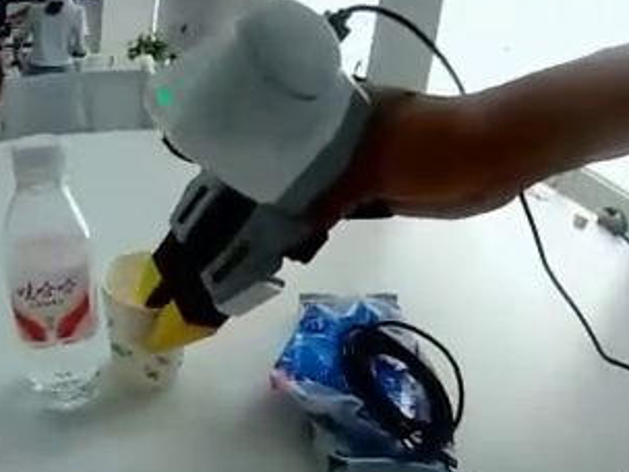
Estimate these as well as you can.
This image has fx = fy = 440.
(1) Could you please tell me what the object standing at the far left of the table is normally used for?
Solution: It is normally used for holding drinking water.
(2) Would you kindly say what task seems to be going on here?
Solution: Someone seems to be using a hand-held gripper to grasp a paper cup on the table.
(3) Looking at this photo, what's the depth of the bottle at pixel [50, 272] in centimeters? No need to be exact.
Solution: 19 cm
(4) How far into the scene is the spot at [317, 336], counting from the camera in centimeters? No need to be exact.
Solution: 35 cm
(5) Give me the direct distance from the bottle at pixel [50, 272] to the spot at [418, 363]. Answer in centimeters. No need to be exact.
Solution: 27 cm
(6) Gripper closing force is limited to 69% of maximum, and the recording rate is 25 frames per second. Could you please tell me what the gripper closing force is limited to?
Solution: 69% of maximum.
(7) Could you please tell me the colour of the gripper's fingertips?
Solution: The gripper's fingertips are yellow.
